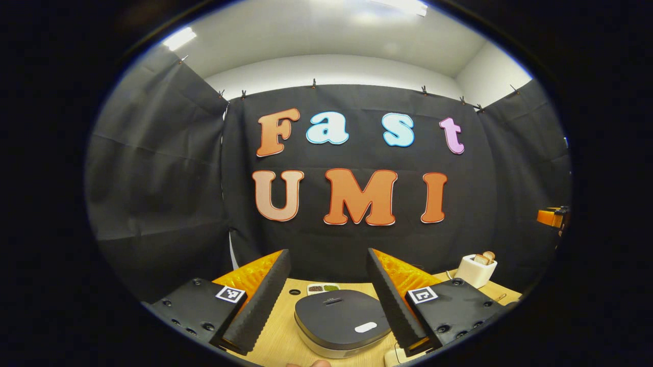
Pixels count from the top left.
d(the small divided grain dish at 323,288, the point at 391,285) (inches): 29.4
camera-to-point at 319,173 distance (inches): 31.1
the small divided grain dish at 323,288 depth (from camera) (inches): 25.1
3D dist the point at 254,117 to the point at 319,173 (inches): 24.1
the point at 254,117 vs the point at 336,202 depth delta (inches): 4.8
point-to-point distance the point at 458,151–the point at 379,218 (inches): 26.7
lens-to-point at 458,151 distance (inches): 28.2
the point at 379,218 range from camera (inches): 29.0
